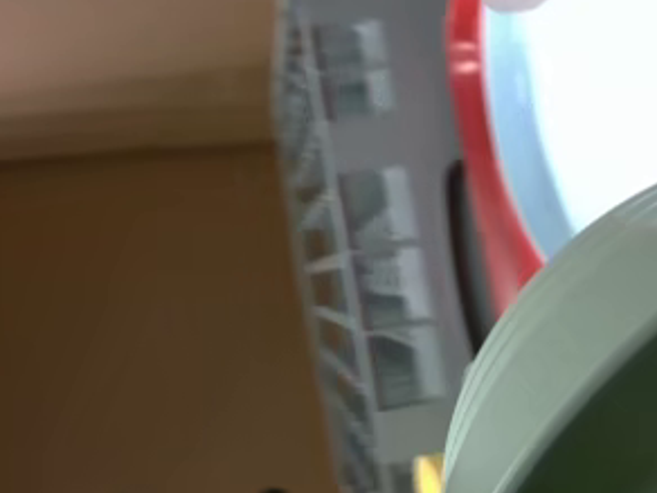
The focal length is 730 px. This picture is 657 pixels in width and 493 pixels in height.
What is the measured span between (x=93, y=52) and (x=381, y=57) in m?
0.497

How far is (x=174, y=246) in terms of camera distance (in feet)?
3.503

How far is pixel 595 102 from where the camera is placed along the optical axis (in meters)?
0.303

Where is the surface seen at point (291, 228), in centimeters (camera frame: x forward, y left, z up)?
(106.0, 4.8, 2.5)

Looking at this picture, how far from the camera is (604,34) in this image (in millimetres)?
284

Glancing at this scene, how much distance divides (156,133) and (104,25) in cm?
28.6

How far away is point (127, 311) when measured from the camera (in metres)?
1.058

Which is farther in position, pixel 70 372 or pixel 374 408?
pixel 70 372

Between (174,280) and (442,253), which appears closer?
(442,253)

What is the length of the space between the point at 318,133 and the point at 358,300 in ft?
0.356

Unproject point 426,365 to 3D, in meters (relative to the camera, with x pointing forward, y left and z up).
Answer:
(0.467, -0.064, -0.077)

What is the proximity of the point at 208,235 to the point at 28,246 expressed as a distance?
0.238 m

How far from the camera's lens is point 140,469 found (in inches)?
40.84

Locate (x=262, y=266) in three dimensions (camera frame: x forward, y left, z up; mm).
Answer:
(1071, 90, -30)

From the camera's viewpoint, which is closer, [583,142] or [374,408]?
[583,142]

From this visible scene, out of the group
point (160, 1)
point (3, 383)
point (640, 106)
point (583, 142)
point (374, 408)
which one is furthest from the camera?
point (3, 383)

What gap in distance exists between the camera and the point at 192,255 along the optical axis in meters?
1.067

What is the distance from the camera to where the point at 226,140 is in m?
1.081

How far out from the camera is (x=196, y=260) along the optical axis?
106.7 centimetres

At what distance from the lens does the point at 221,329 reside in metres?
1.061

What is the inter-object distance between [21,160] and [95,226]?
0.133m

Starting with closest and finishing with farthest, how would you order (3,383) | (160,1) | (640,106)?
1. (640,106)
2. (160,1)
3. (3,383)

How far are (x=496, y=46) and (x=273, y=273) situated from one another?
0.740 meters
